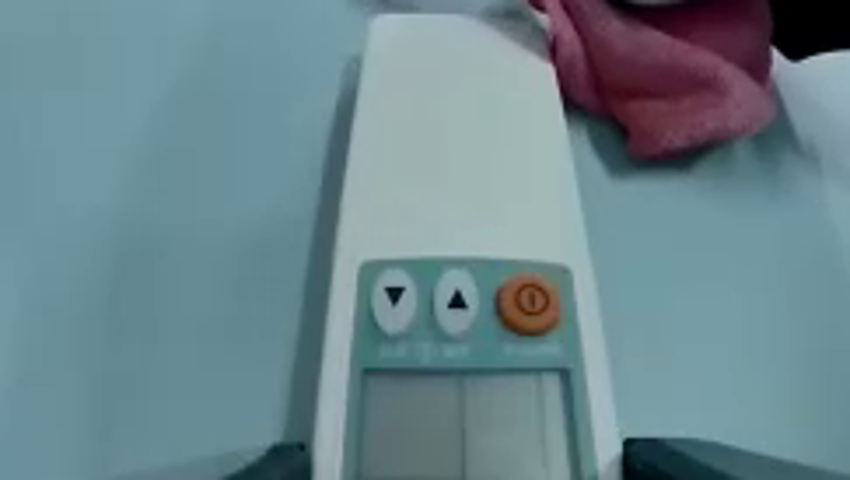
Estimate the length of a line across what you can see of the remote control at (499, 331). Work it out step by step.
Real span ≈ 5.6 cm
Edges: (321, 335), (605, 329)
Span in pixels = √((605 − 321)² + (335 − 329)²) = 284 px
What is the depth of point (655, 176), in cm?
15.1
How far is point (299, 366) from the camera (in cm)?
11.0
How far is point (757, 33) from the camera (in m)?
0.14
